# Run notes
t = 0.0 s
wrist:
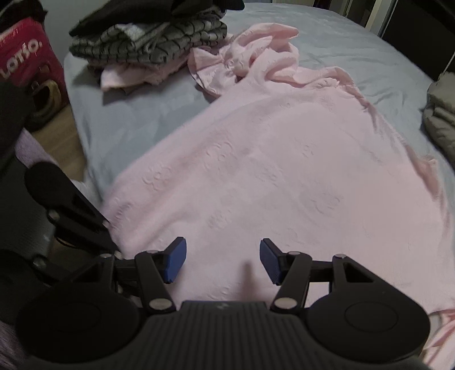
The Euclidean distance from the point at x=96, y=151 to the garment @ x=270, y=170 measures 240 millimetres.
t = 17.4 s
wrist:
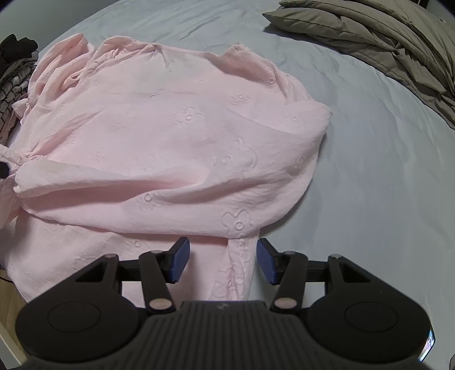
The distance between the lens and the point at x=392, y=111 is 296 millimetres.
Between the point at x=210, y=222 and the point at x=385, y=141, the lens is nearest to the point at x=210, y=222.
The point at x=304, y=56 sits 348 millimetres from the camera.
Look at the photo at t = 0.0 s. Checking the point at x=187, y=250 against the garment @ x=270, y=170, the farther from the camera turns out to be the garment @ x=270, y=170.
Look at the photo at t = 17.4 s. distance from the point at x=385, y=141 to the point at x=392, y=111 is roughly 108 millimetres
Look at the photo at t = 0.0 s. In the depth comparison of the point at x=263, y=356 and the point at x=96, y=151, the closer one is the point at x=263, y=356.
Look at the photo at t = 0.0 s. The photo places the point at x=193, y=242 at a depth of 201 millimetres.
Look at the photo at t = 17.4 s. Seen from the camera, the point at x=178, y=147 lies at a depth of 199 millimetres.
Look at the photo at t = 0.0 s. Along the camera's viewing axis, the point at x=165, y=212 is 212 millimetres out.
